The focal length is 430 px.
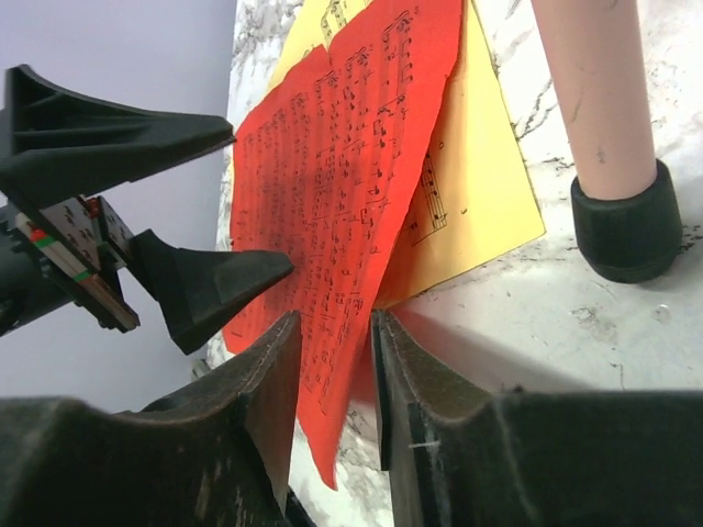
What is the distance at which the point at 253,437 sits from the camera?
0.239ft

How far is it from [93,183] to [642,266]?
18.2cm

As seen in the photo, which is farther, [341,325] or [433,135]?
[341,325]

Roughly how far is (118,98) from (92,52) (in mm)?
50

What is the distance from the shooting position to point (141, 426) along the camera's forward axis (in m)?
0.04

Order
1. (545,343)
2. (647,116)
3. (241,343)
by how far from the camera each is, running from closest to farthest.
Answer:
(647,116) → (545,343) → (241,343)

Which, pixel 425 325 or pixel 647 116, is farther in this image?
pixel 425 325

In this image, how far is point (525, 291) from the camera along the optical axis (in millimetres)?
129

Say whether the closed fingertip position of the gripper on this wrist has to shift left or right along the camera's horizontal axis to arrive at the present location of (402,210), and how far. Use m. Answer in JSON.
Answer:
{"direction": "right", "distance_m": 0.025}

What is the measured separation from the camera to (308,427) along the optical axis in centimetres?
21.8

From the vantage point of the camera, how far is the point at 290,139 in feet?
0.96

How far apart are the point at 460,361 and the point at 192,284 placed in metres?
0.17

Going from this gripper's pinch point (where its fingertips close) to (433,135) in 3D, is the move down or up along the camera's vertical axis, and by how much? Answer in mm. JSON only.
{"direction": "up", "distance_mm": 71}

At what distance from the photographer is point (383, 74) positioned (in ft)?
0.65

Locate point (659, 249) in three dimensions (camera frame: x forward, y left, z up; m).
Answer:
(0.085, -0.061, 0.003)

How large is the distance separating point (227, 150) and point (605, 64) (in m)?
0.45

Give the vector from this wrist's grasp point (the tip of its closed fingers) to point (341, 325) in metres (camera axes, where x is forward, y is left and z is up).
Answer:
(0.055, 0.001, -0.008)

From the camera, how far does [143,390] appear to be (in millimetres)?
528

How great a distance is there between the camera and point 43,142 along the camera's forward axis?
6.54 inches

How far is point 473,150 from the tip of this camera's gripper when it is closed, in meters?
0.08

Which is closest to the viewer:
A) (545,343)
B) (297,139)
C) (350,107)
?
(545,343)

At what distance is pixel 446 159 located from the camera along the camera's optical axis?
0.534ft

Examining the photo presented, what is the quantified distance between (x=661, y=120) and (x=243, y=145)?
333mm

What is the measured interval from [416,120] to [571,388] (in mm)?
114

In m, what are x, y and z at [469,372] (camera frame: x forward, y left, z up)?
(0.147, -0.039, -0.036)

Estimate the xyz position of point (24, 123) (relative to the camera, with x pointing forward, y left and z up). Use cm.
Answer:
(17.3, 13.4, 5.8)

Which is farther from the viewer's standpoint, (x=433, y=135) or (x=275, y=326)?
(x=433, y=135)
